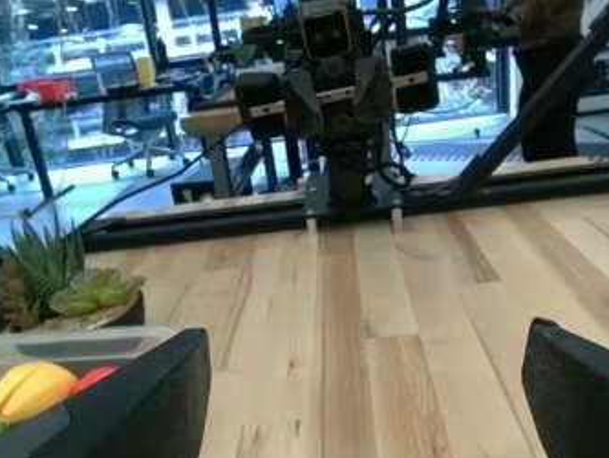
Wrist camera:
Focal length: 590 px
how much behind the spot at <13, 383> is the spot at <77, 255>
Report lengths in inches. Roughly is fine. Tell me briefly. I'd say 6 inches.
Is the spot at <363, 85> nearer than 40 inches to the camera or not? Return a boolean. true
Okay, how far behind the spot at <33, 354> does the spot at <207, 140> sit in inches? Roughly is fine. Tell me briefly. Depth difference is 76 inches.
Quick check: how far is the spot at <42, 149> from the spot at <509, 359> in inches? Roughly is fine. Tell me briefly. Around 198 inches, point to point.
